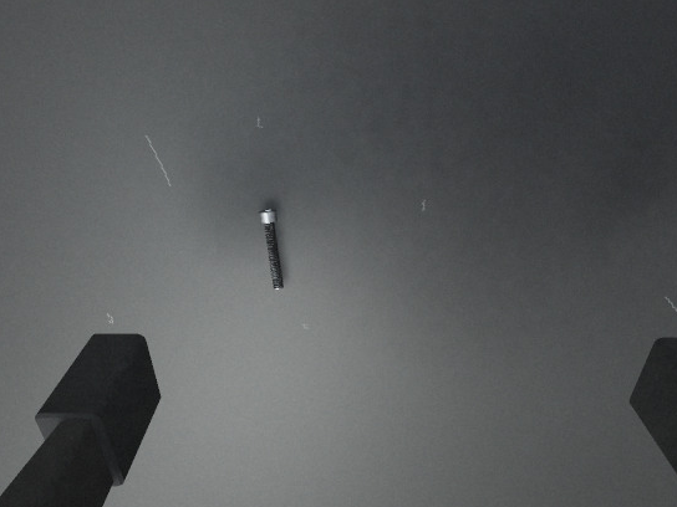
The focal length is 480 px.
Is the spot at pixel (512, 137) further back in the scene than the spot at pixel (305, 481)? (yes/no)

No

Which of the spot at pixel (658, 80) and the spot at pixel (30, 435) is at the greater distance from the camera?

spot at pixel (30, 435)

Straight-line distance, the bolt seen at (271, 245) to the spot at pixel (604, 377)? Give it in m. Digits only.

0.102

